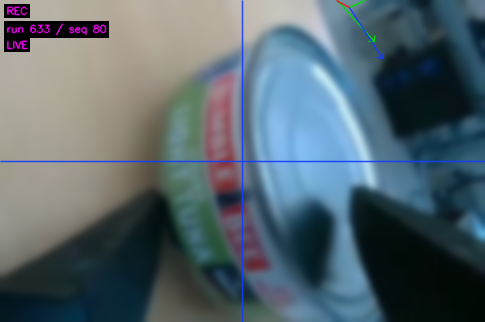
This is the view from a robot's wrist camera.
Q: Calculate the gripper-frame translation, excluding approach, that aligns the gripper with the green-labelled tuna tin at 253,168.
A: 0.3 centimetres to the left, then 2.1 centimetres up
